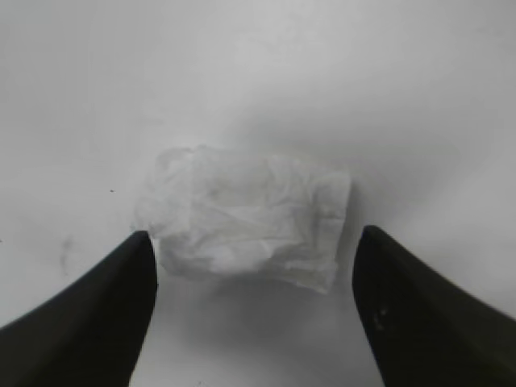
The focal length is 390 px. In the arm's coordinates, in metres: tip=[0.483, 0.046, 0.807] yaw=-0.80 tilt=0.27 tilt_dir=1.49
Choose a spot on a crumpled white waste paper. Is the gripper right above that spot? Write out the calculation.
Crumpled white waste paper: at (247, 213)
Spot straight below the gripper: (259, 253)
Gap right in the picture ≈ -0.004 m
Gap up in the picture ≈ 0.011 m
Picture right, in the arm's axes = (cos(yaw), sin(yaw)) = (cos(-0.80), sin(-0.80)) = (0.697, -0.717)
Picture up, in the arm's axes = (-sin(yaw), cos(yaw)) = (0.717, 0.697)
Move = gap right · picture right + gap up · picture up = -0.004 · (0.697, -0.717) + 0.011 · (0.717, 0.697) = (0.005, 0.011) m
Goal = tip + move = (0.483, 0.046) + (0.005, 0.011) = (0.488, 0.057) m
Length of the move = √(0.005² + 0.011²) = 0.012 m
Lined up (within 0.02 m)? 0.012 < 0.02, so yes
